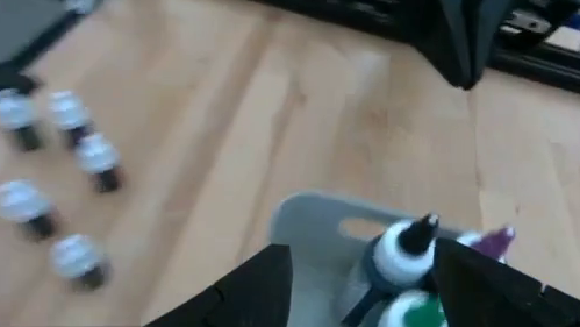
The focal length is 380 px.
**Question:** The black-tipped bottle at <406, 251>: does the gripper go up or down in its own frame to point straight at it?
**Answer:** Down.

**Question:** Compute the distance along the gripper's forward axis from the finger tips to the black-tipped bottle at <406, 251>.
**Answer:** 2.3 inches.

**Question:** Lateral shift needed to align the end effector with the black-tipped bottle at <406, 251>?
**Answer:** 1.0 inches to the right.

